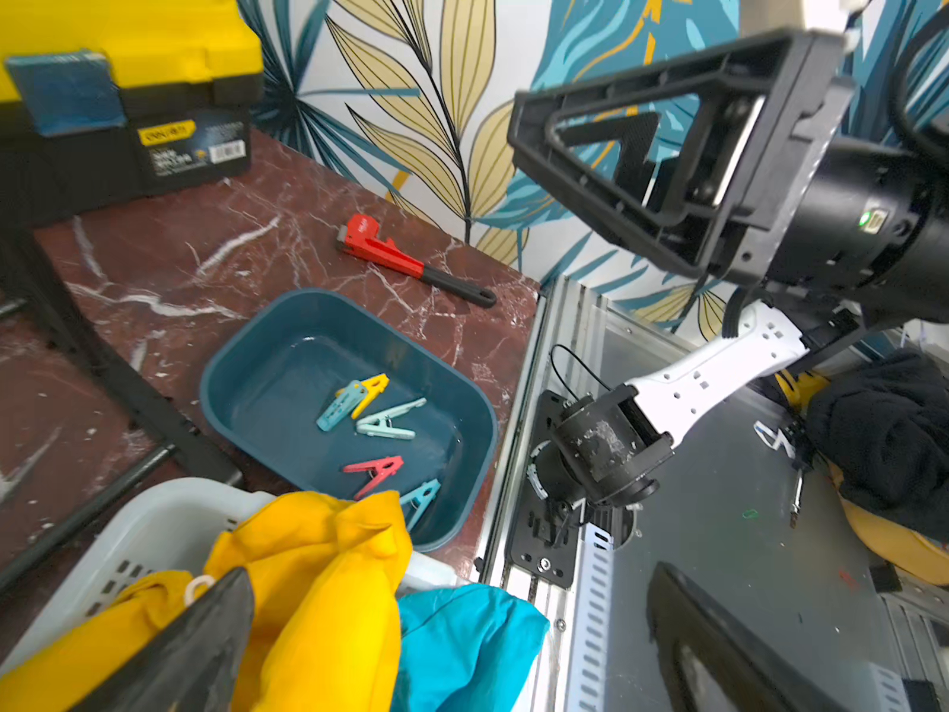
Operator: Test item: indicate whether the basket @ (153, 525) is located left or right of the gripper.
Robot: Left
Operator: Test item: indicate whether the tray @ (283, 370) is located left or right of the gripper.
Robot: Left
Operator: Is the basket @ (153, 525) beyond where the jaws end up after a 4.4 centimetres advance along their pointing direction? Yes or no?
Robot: Yes
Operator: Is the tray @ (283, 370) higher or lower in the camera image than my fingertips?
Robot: Higher
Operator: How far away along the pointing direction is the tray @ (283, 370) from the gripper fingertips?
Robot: About 11.6 inches
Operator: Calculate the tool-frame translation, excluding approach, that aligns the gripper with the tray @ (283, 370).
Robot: 6.7 inches to the left / 4.3 inches down
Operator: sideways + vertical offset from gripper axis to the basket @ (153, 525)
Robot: 7.0 inches to the left / 4.1 inches down
